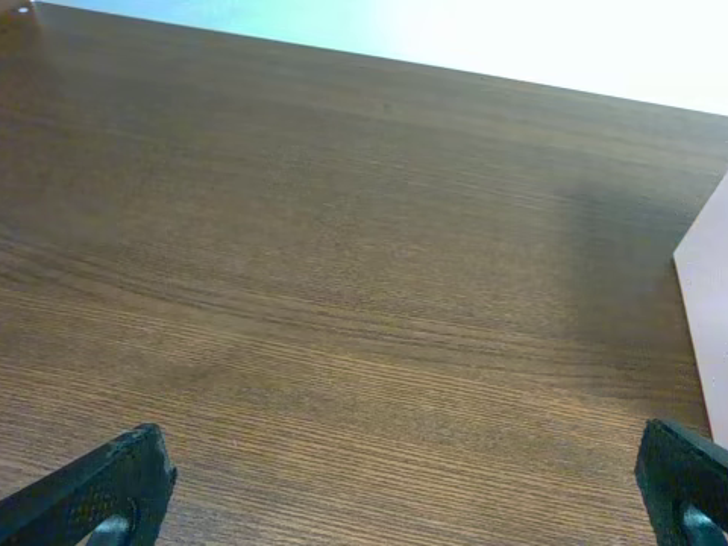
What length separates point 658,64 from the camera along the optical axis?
52.3 cm

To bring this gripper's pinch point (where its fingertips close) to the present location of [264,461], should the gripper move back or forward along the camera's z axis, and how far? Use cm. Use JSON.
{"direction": "forward", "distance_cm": 14.8}

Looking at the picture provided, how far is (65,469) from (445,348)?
23.5 centimetres

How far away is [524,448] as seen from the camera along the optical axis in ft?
0.82

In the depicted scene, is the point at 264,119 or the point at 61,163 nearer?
the point at 61,163

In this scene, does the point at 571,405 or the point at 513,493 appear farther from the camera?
the point at 571,405

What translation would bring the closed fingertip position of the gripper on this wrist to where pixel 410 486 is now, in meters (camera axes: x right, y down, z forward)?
(0.014, 0.068, 0.140)

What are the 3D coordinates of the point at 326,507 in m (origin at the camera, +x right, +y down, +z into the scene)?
(-0.017, 0.108, 0.228)

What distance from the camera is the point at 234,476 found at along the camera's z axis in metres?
0.24

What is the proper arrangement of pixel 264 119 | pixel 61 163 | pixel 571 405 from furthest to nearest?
pixel 264 119
pixel 61 163
pixel 571 405

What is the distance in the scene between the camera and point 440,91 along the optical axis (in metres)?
0.54

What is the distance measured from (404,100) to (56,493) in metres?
0.50

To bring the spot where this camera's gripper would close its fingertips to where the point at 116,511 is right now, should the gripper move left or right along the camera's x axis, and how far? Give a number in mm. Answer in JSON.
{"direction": "left", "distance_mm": 48}

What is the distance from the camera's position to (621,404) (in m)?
0.27

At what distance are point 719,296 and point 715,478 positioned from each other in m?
0.27

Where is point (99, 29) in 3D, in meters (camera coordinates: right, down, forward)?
(-0.308, -0.285, 0.604)

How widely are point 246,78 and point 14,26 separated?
0.29 m

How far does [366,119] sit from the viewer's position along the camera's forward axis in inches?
19.02

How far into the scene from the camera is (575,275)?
1.114 feet

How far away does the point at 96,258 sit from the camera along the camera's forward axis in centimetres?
33.6

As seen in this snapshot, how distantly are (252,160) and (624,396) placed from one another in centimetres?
33.2

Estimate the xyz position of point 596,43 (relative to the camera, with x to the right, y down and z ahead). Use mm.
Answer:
(260, -257, 526)

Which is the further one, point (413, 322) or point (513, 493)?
point (413, 322)

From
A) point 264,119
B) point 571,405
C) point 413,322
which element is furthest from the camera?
point 264,119

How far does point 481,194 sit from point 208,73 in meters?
0.33

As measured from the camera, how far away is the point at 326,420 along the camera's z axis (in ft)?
0.84

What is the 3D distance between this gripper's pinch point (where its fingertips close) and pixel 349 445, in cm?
16.3
